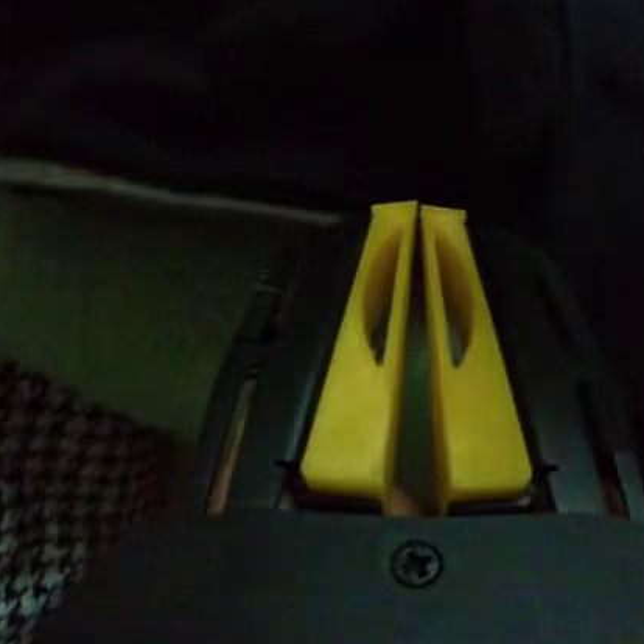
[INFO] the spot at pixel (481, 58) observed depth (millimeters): 218
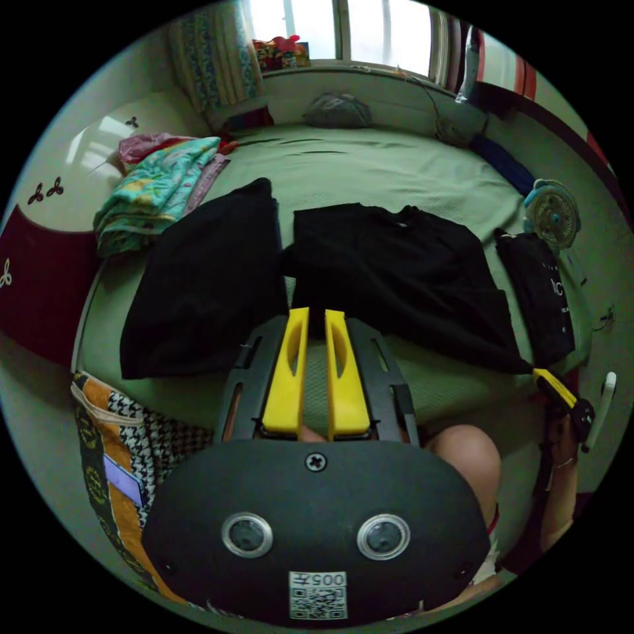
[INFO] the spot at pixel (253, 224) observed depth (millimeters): 374
